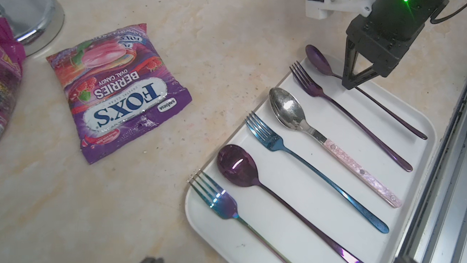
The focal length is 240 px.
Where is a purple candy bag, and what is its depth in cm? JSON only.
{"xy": [124, 94], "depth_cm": 28.1}
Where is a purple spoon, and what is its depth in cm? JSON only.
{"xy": [237, 167], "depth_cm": 26.3}
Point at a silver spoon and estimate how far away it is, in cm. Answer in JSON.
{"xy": [287, 109], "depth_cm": 31.5}
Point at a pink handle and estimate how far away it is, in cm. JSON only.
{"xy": [382, 191], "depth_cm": 29.1}
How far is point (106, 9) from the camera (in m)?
0.37
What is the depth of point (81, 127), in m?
0.26
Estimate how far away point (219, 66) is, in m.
0.35
